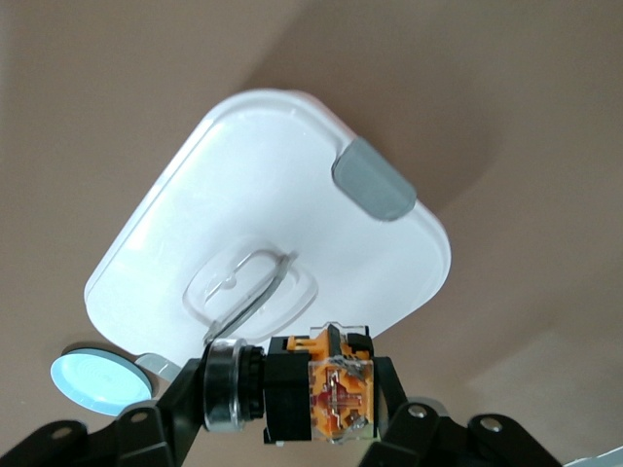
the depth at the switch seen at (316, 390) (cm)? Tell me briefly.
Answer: The switch seen at (316, 390) lies at roughly 13.7 cm from the camera.
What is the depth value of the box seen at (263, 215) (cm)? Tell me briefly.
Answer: The box seen at (263, 215) lies at roughly 29.1 cm from the camera.
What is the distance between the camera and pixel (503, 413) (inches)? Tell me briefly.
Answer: From where the picture was taken, pixel (503, 413) is about 25.5 in away.
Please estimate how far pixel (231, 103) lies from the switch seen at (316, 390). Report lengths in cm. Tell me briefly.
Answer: As the crow flies, pixel (231, 103) to the switch seen at (316, 390) is 19.4 cm.
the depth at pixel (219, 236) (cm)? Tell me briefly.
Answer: The estimated depth of pixel (219, 236) from the camera is 30.6 cm.
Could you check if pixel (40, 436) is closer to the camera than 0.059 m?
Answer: No.
